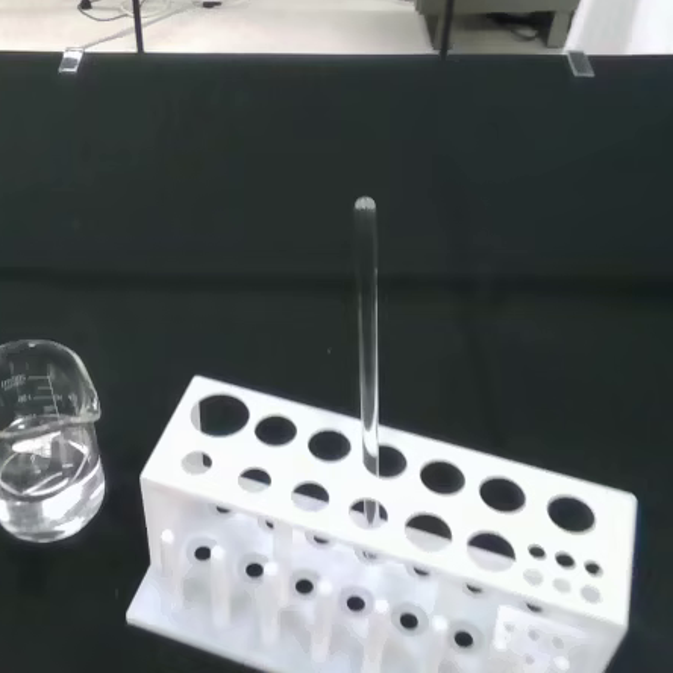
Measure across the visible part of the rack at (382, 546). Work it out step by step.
True size ~ 22.5 cm
Edges: (144, 499), (624, 629)
Size in pixels = sqrt((624 - 144)**2 + (629 - 499)**2) = 497 px
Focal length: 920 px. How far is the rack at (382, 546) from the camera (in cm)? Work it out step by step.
Depth = focal length * true size / size in pixels = 920 * 22.5 / 497 = 41.6 cm
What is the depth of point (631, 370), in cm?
61.9
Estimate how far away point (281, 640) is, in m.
0.476
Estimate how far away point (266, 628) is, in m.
0.468
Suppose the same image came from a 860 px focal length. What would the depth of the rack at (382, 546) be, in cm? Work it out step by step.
Depth = focal length * true size / size in pixels = 860 * 22.5 / 497 = 38.9 cm
